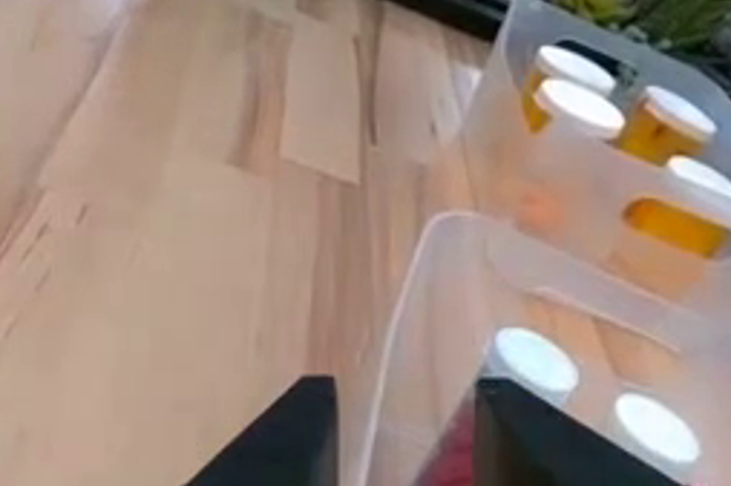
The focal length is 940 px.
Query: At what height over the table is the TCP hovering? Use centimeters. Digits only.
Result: 14.1
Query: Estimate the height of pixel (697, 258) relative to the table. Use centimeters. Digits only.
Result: 4.5
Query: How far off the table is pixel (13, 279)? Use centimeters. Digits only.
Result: 0.0
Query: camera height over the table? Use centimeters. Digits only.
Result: 20.9
